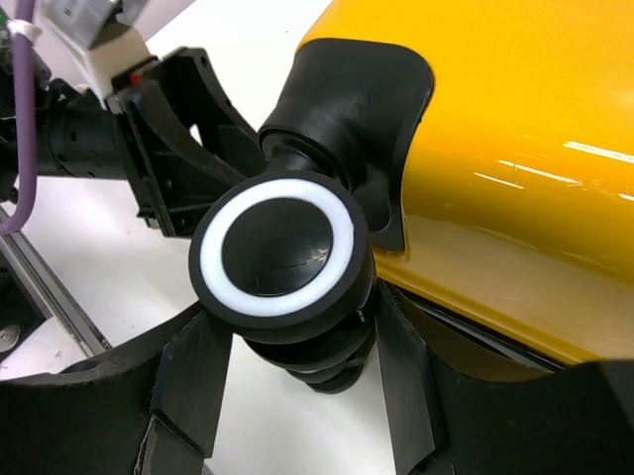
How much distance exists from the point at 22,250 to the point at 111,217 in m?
0.120

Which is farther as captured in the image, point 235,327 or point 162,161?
point 162,161

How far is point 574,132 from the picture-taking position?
0.365ft

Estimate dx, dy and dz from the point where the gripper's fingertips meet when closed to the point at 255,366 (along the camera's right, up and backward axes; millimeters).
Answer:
(-48, -86, -175)

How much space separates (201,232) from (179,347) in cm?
4.2

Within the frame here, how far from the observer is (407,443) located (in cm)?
9.5

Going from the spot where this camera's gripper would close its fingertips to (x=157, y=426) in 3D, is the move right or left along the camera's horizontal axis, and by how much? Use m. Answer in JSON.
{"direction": "left", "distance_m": 0.027}

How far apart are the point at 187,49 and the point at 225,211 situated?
0.187 m

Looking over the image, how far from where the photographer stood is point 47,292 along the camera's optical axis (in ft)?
1.383

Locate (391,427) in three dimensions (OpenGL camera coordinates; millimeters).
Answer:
(22, -56, -117)

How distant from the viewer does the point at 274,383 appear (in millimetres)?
313

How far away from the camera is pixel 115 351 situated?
8.4 cm

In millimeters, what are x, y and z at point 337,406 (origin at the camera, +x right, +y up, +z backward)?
(14, -125, -293)

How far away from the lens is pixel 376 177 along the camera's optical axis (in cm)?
14.7

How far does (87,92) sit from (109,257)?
22.7cm

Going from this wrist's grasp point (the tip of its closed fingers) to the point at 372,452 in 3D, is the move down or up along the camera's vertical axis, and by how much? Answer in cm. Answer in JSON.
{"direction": "down", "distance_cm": 13.0}

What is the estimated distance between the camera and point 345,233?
4.26 inches

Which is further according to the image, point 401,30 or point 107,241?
point 107,241

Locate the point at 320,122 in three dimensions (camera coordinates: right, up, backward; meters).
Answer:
(0.001, 0.043, -0.142)

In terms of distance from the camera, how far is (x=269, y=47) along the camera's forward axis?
0.547 m

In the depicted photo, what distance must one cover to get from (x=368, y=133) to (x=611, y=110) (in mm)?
72

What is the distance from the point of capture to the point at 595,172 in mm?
108

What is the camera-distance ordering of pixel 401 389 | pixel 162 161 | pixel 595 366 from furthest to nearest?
pixel 162 161 → pixel 401 389 → pixel 595 366

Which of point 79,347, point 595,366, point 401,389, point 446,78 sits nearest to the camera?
point 595,366

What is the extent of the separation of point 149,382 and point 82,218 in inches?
18.75

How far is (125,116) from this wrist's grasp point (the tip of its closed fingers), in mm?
153

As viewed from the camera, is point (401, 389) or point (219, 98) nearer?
point (401, 389)
